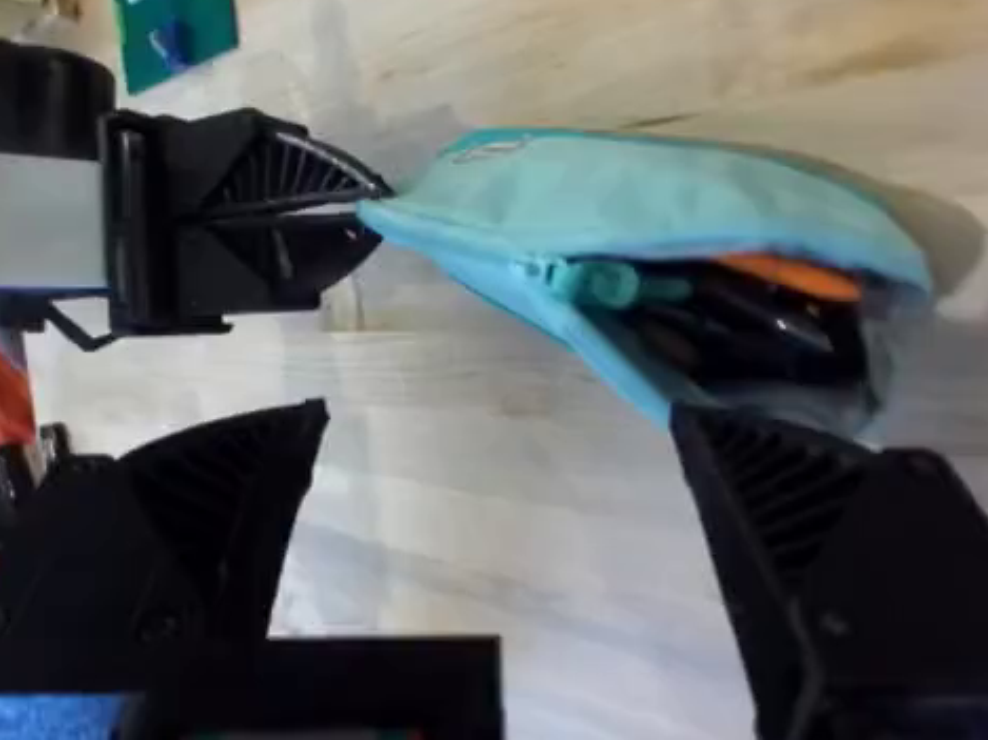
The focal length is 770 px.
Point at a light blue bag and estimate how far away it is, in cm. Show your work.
Location: (531, 199)
Edge pixels: (435, 162), (880, 360)
Size in the image = sqrt((880 - 435)**2 + (360 - 162)**2) = 487 px
Actual size ~ 19.5 cm
Distance = focal length * actual size / size in the image = 770 * 19.5 / 487 = 30.8 cm
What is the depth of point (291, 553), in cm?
56.3
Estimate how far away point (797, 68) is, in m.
0.294
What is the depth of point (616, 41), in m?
0.342
